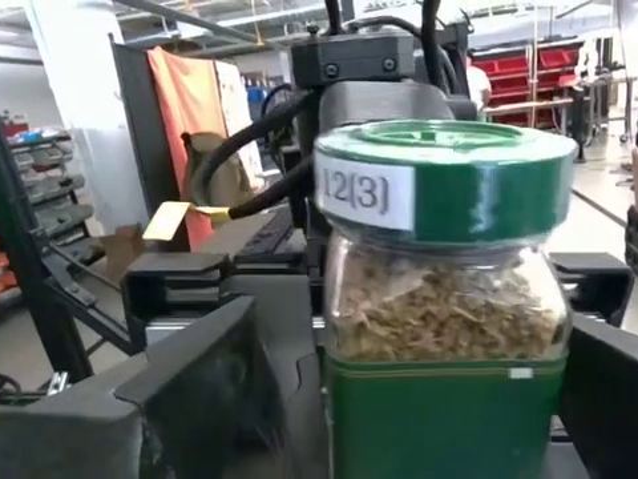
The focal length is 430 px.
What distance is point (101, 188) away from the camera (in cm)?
374.7

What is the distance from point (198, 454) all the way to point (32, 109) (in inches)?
198.29

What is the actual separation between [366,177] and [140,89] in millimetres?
3036

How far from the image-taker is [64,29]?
3.412 meters

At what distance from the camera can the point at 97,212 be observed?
3.822 m

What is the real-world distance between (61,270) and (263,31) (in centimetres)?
437.7

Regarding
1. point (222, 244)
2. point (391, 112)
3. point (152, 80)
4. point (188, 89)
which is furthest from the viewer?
point (188, 89)

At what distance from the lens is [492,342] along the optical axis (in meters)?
0.074

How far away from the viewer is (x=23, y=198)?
1.674 feet

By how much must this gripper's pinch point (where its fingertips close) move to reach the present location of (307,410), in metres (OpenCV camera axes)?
(-0.023, 0.028, 0.011)

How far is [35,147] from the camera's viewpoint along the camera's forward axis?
3666 millimetres

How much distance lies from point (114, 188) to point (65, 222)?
477mm

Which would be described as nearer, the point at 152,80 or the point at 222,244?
the point at 222,244

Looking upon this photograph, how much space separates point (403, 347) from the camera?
7.7 cm

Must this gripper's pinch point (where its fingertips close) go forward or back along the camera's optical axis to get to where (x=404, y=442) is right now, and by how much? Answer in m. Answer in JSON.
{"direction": "back", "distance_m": 0.026}

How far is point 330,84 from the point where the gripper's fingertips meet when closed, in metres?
0.136

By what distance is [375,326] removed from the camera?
76 mm

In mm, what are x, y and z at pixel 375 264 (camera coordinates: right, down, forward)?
(10, 4, 78)

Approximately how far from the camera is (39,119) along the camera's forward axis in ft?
13.804

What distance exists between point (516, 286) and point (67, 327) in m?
0.596

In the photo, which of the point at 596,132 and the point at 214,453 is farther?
the point at 596,132

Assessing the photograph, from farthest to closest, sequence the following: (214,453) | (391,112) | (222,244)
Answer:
(222,244) > (391,112) > (214,453)

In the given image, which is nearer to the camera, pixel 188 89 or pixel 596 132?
pixel 188 89

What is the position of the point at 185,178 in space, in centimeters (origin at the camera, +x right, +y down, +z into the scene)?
(-94.2, -43.1, 317.5)

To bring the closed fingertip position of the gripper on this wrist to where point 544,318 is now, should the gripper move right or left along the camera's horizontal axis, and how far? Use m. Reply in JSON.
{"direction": "right", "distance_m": 0.020}

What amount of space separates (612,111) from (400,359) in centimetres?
566.9

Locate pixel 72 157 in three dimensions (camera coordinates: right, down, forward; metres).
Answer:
(-2.057, -0.686, 3.797)
